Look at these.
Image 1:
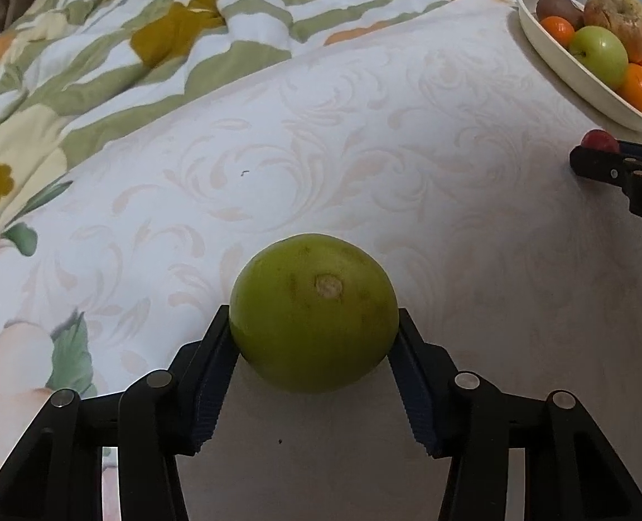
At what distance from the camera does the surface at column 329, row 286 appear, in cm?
9.0
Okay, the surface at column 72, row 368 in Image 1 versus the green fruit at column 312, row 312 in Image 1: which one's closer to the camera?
green fruit at column 312, row 312 in Image 1
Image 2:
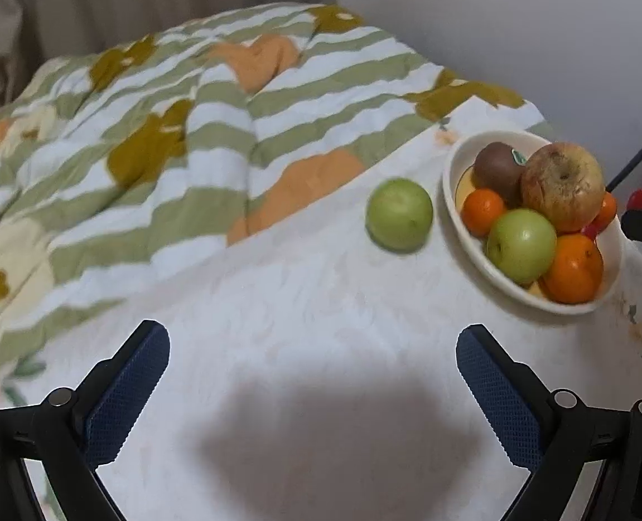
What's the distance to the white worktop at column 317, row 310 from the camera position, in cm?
23.9
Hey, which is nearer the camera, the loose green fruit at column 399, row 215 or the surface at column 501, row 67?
loose green fruit at column 399, row 215
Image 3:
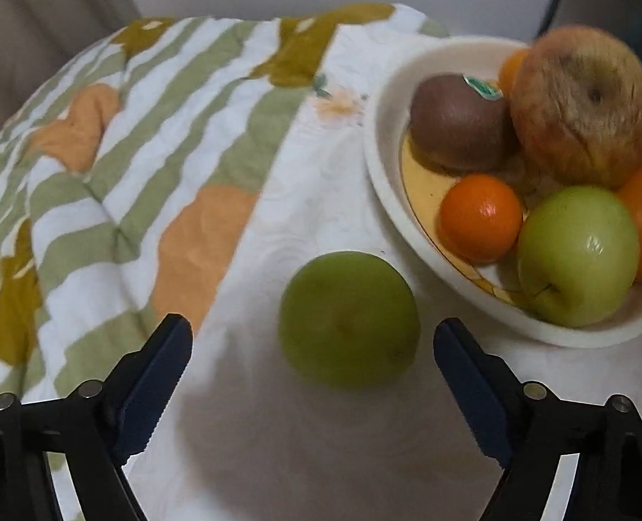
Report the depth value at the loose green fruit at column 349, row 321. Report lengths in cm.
11.4
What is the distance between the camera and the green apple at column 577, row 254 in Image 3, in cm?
9.0
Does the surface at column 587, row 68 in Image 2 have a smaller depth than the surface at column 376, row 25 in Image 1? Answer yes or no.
No
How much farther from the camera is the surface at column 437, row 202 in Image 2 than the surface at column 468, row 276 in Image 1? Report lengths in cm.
14.3
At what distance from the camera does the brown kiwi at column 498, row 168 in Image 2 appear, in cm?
25.8
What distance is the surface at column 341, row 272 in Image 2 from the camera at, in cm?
25.4
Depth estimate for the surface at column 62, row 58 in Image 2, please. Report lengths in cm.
71.8
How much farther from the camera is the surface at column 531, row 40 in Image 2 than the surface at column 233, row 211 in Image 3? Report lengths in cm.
24.4
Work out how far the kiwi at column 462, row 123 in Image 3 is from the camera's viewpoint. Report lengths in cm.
13.6
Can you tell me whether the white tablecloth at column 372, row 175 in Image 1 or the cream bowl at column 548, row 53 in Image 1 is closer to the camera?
white tablecloth
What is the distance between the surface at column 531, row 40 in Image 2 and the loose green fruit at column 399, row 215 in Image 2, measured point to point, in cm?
75.3
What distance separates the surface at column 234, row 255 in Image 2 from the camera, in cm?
27.0
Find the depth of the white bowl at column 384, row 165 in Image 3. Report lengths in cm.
14.0
